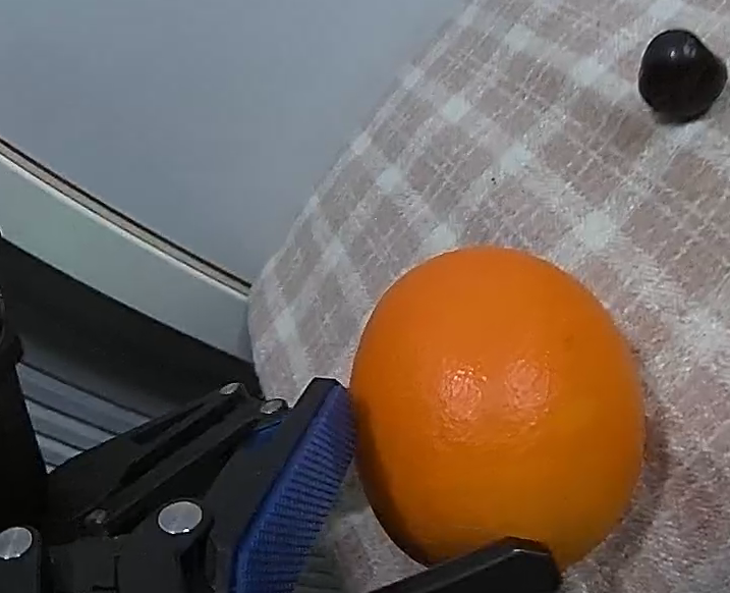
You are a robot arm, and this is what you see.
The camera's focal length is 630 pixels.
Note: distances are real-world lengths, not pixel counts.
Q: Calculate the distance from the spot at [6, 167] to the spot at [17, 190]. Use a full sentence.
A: The actual distance between the spot at [6, 167] and the spot at [17, 190] is close to 1.5 cm.
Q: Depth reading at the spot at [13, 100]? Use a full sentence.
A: The spot at [13, 100] sits 26.2 cm from the camera.
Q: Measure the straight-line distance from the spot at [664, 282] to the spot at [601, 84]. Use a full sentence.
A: distance from the spot at [664, 282] to the spot at [601, 84] is roughly 8.2 cm
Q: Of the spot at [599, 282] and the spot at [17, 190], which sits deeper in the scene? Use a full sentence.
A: Of the spot at [599, 282] and the spot at [17, 190], the more remote from the camera is the spot at [17, 190].
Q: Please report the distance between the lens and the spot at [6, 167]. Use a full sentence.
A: The distance from the camera to the spot at [6, 167] is 29.5 cm.
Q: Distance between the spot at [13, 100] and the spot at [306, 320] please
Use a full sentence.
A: The 3D distance between the spot at [13, 100] and the spot at [306, 320] comes to 18.0 cm.
